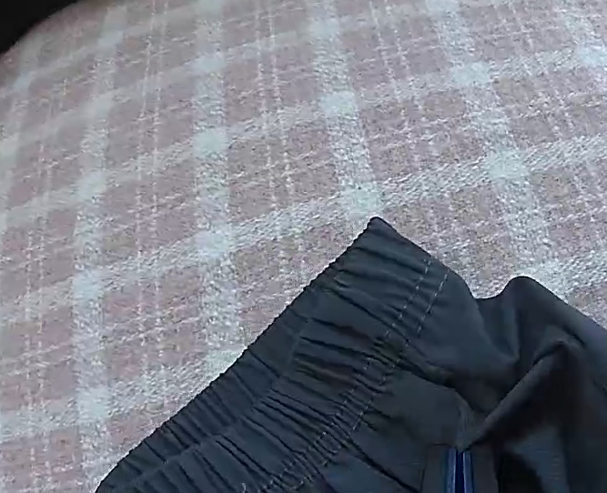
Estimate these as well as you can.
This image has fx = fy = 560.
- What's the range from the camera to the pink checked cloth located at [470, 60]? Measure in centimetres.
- Approximately 18.0 centimetres.
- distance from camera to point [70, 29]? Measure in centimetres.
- 24.5 centimetres or so.
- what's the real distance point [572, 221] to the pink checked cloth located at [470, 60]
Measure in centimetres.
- It's about 7.0 centimetres.
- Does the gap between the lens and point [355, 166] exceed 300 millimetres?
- No
